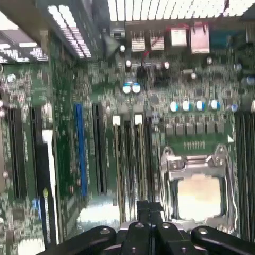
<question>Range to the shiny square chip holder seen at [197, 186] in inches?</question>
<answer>8.1</answer>
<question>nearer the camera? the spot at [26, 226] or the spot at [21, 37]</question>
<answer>spot at [21, 37]</answer>
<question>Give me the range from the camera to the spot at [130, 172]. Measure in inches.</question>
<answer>8.3</answer>
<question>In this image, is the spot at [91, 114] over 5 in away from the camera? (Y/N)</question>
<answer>Y</answer>
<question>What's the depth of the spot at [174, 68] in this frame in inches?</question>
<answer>8.4</answer>
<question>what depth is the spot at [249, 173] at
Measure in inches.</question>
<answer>8.3</answer>
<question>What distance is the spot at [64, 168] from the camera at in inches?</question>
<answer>6.2</answer>
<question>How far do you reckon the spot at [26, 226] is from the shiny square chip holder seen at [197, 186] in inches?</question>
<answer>7.0</answer>
